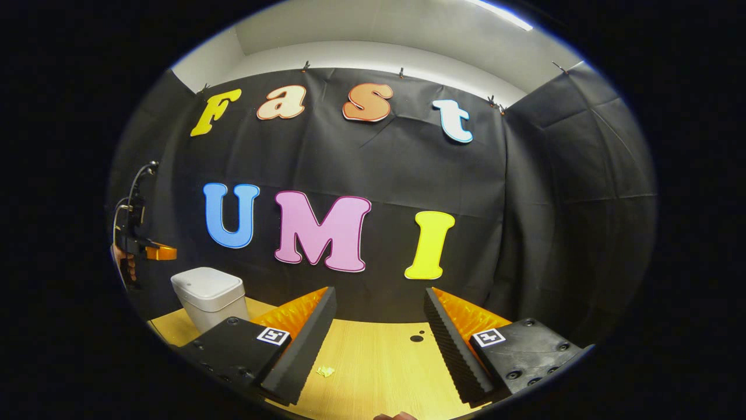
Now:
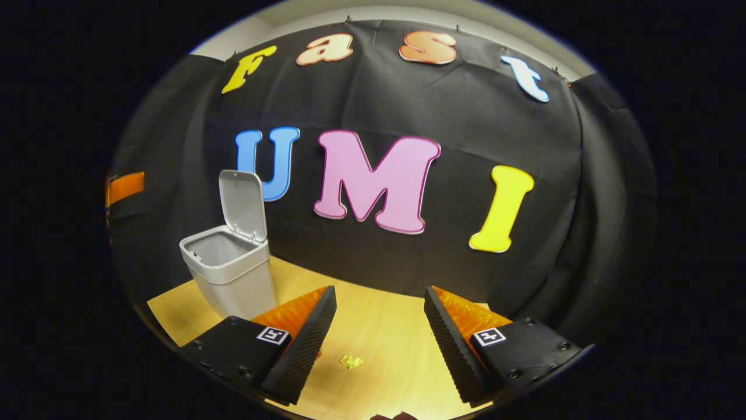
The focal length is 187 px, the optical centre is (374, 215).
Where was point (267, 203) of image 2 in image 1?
[235, 250]
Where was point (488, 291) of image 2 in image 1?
hidden
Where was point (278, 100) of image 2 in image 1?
[243, 160]
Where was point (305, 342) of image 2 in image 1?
on the gripper
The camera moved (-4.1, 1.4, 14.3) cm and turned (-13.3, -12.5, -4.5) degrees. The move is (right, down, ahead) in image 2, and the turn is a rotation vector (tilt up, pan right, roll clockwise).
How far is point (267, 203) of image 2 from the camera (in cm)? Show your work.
Same point in image 1: (235, 250)
Lens distortion: too large to triangulate
Depth by eye ≈ 57.4 cm
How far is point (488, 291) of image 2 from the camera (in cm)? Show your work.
Same point in image 1: hidden, so can't triangulate
Depth by eye ≈ 53.9 cm
